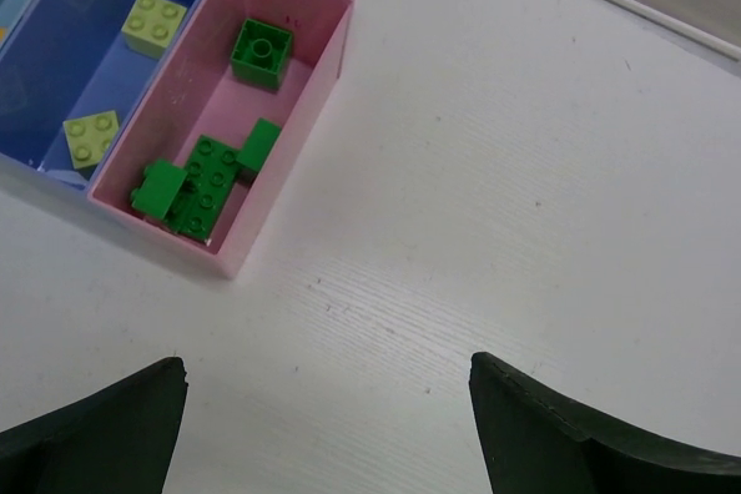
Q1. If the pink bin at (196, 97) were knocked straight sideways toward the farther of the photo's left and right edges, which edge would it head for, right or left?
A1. Right.

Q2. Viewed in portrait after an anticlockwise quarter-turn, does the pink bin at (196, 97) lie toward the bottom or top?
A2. Bottom.

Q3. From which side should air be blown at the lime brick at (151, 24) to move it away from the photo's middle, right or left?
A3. Right.

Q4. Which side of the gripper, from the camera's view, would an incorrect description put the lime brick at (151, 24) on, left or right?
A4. Right.

